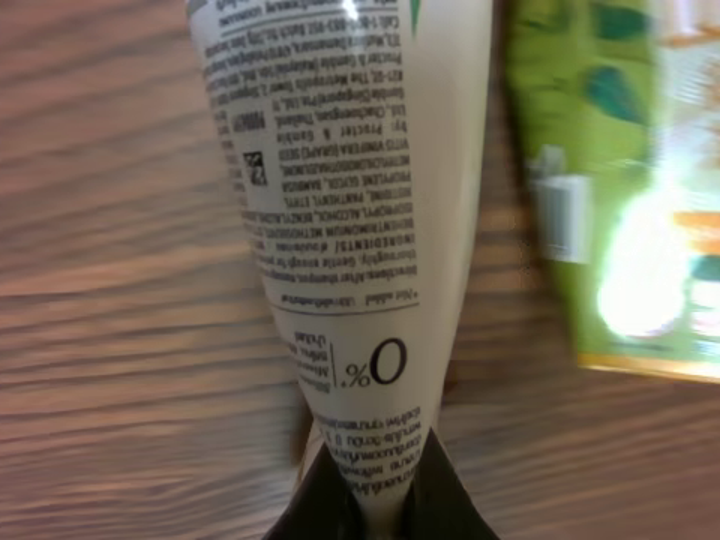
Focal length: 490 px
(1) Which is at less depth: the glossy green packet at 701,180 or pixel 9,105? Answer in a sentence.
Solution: Looking at the glossy green packet at 701,180 and pixel 9,105, the camera sits closer to the glossy green packet at 701,180.
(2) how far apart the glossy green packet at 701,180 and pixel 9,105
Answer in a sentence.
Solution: The direct distance between the glossy green packet at 701,180 and pixel 9,105 works out to 6.5 inches.
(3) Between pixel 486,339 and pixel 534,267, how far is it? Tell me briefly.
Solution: From pixel 534,267 to pixel 486,339 it is 1.0 inches.
